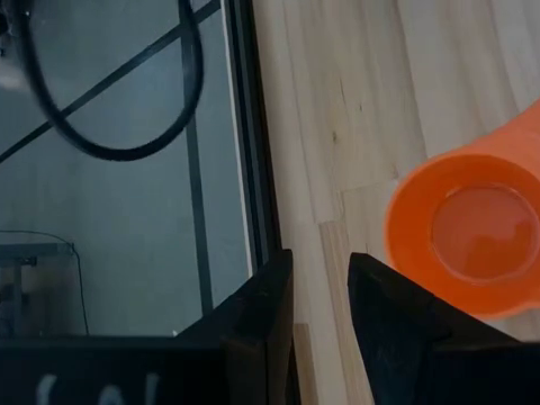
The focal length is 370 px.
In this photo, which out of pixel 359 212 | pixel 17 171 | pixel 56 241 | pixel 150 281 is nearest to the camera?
pixel 359 212

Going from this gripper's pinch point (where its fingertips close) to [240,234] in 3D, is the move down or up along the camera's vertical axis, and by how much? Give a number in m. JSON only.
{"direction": "down", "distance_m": 0.113}

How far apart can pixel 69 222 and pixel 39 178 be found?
24.01 inches

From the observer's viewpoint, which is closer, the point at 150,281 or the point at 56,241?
the point at 150,281

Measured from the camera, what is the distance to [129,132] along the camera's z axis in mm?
2106

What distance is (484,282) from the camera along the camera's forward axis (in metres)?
0.209

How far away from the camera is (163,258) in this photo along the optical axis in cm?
184.3

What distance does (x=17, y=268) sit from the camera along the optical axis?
95.56 inches

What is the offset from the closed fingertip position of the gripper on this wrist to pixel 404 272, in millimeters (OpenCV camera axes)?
(56, 18, 86)

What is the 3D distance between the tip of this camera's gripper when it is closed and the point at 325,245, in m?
0.179

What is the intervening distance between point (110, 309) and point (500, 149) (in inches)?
90.15

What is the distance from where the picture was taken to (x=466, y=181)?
0.207m

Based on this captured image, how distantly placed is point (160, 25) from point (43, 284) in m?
1.980

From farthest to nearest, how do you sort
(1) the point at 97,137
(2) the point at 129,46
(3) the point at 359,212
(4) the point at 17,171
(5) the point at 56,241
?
1. (4) the point at 17,171
2. (5) the point at 56,241
3. (1) the point at 97,137
4. (2) the point at 129,46
5. (3) the point at 359,212

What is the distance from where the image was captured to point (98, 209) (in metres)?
2.291

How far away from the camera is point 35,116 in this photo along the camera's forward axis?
2975 mm

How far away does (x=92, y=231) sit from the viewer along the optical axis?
2313mm

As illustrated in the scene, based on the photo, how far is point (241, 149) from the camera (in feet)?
1.070

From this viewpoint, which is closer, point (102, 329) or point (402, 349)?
point (402, 349)

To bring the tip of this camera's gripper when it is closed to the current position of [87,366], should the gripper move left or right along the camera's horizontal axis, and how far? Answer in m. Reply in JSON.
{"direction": "left", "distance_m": 0.034}

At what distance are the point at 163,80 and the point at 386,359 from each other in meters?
2.067

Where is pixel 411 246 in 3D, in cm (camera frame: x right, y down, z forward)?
(8.3, 2.6, 20.9)

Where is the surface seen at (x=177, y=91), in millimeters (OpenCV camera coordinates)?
(-461, -555, 1860)

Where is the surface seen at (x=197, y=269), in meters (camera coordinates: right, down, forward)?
(-0.326, 0.305, 1.677)

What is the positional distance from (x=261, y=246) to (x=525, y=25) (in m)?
0.239

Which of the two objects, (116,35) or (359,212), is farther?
(116,35)

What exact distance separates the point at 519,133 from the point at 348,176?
128 mm
